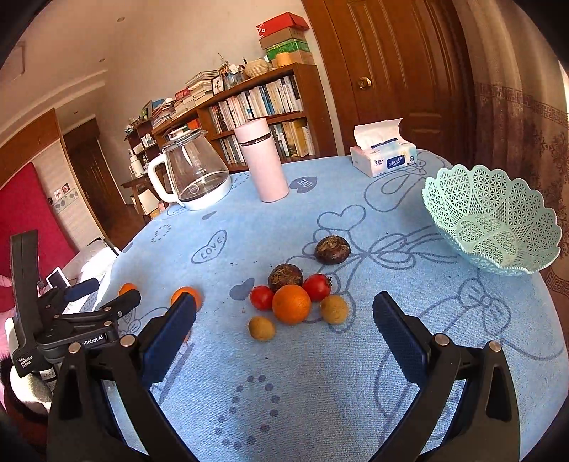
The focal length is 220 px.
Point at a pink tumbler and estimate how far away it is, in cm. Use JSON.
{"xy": [258, 146], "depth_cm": 37.8}
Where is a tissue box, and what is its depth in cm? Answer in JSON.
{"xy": [388, 156], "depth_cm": 38.5}
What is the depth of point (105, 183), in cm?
360.8
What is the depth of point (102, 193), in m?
3.533
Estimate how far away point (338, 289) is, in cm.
23.0
